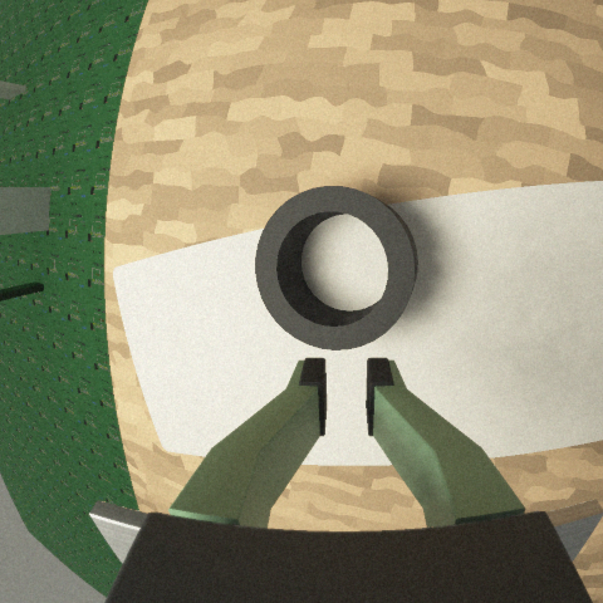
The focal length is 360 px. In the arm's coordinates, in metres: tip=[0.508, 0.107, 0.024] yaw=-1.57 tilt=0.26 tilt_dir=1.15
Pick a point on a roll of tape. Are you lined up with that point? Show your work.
Roll of tape: pixel (293, 287)
Spot straight below the gripper: (376, 331)
Offset right in the image ≈ -0.066 m
Offset up in the image ≈ 0.023 m
Image right, in the arm's axes = (cos(yaw), sin(yaw)) = (cos(-1.57), sin(-1.57)) = (0.001, -1.000)
Image up, in the arm's axes = (-sin(yaw), cos(yaw)) = (1.000, 0.001)
Move = offset right × image right + offset up × image up = -0.066 × (0.001, -1.000) + 0.023 × (1.000, 0.001) = (0.023, 0.066) m
Goal = tip + move = (0.508, 0.107) + (0.023, 0.066) = (0.531, 0.173) m
Distance to move = √(0.023² + 0.066²) = 0.070 m
Lined up (within 0.02 m)? 0.070 ≥ 0.02, so no
